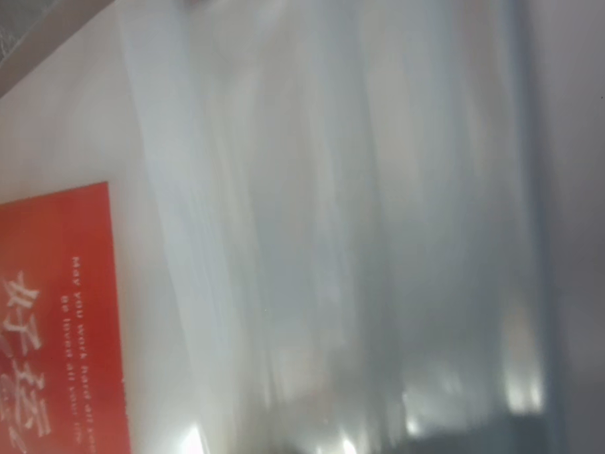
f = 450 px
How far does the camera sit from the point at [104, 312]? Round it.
Approximately 5 in
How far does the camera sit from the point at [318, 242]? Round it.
Approximately 4 in
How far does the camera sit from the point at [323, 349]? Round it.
Approximately 4 in
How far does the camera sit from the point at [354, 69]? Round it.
Approximately 4 in
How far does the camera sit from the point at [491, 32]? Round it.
Approximately 3 in
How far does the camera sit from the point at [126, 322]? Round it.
Approximately 4 in
